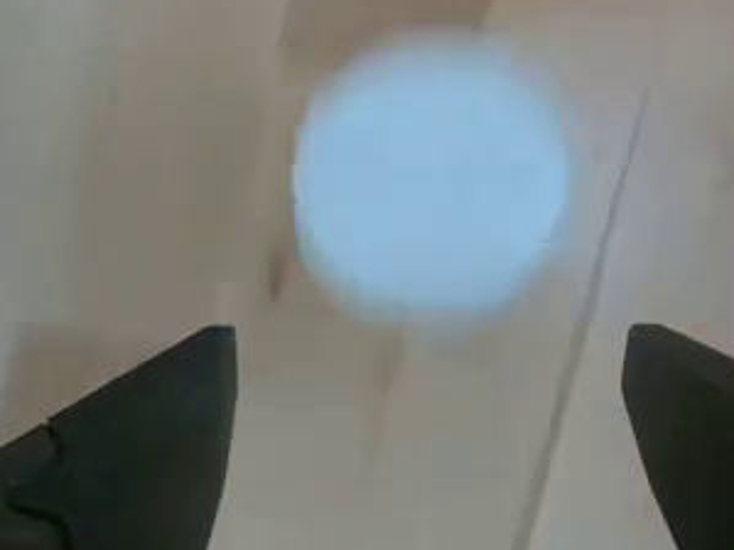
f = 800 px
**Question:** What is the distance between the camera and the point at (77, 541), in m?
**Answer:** 0.062 meters

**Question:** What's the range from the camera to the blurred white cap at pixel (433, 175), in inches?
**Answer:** 4.9 inches

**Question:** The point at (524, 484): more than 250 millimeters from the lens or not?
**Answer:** No

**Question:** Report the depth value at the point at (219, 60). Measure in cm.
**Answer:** 18.3 centimeters

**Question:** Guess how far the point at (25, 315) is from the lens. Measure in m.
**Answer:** 0.185 meters

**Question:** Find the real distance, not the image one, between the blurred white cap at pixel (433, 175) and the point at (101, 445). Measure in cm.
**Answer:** 7.0 centimeters

